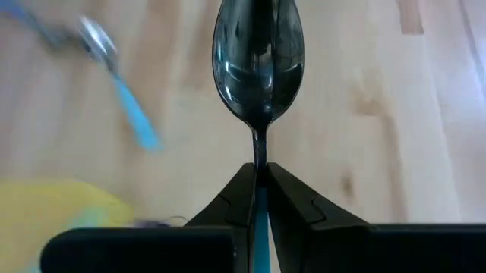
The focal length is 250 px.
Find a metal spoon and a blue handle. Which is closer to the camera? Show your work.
Metal spoon: pixel (259, 38), depth ≈ 9.7 cm
Blue handle: pixel (146, 133), depth ≈ 21.6 cm
Comparison: 9.7 < 21.6
Closer: metal spoon
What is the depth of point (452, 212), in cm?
20.2
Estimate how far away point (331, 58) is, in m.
0.251
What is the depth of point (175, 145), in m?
0.227
